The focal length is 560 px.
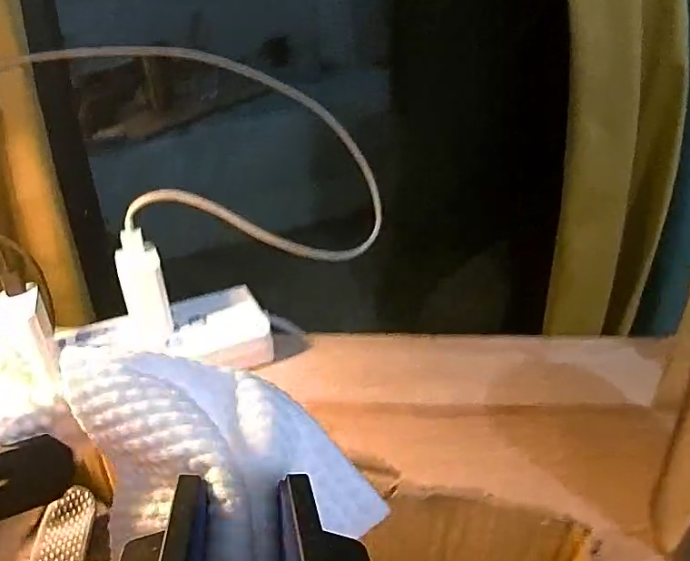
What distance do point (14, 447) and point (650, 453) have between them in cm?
32.0

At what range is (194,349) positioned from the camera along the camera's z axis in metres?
0.355

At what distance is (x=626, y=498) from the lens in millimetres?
259

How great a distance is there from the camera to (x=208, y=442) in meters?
0.114

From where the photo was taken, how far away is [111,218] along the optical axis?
0.625m

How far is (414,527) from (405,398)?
151 mm

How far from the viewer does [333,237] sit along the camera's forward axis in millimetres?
793

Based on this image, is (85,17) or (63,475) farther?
(85,17)

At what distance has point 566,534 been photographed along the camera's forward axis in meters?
0.177

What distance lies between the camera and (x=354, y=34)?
27.89 inches

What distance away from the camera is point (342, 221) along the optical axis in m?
0.788

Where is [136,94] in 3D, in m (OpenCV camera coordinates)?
(-0.231, -0.221, 0.591)

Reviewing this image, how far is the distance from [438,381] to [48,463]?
0.889ft

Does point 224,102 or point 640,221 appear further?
point 640,221

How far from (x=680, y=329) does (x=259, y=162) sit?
556 mm

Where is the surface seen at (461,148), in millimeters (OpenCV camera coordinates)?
(176, -195, 801)

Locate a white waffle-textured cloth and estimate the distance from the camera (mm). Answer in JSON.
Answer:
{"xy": [238, 439], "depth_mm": 119}

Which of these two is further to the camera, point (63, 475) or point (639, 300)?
point (639, 300)
